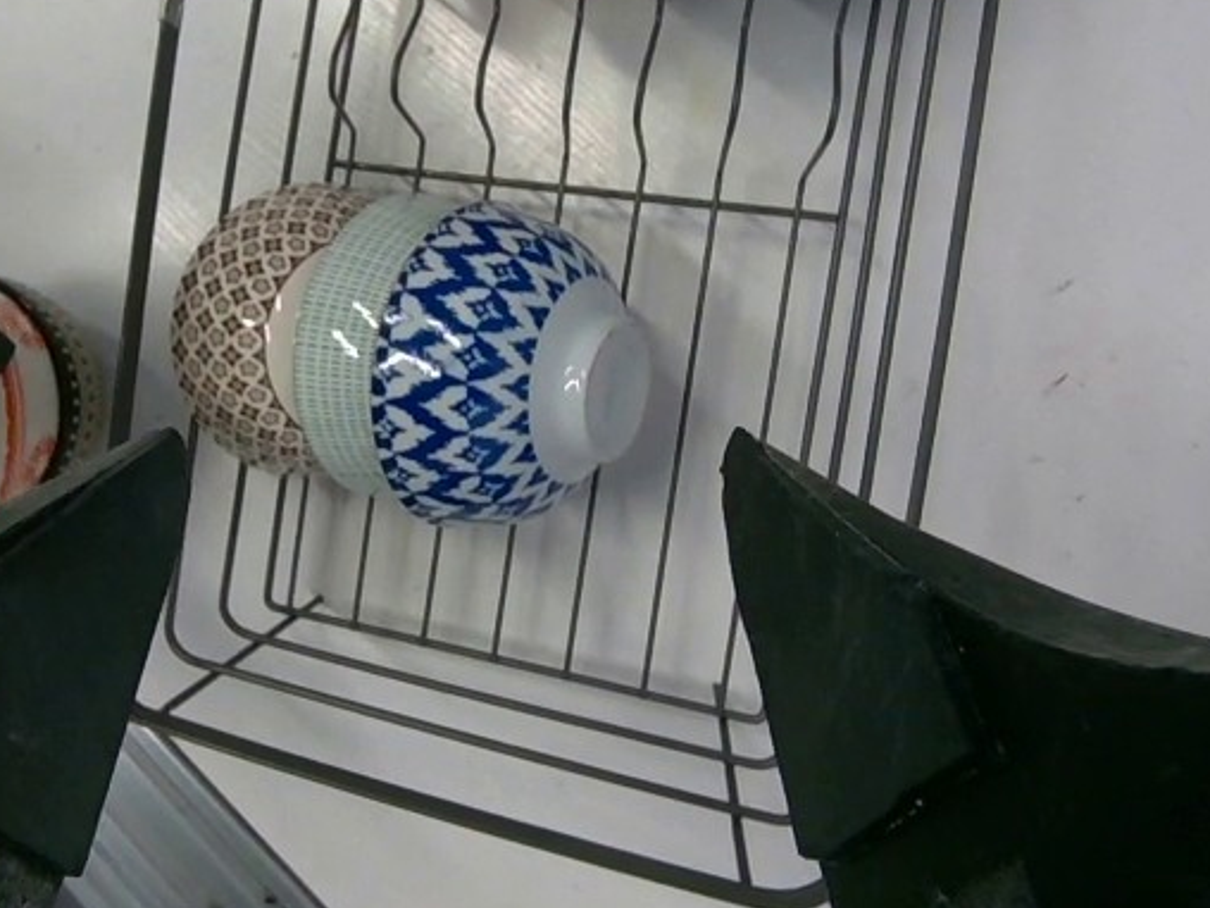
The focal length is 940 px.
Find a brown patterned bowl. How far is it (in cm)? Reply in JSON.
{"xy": [239, 287], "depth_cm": 31.5}
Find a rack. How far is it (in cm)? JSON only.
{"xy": [689, 108], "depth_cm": 37.9}
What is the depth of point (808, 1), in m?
0.369
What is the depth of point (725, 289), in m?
0.374
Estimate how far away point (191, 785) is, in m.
0.429
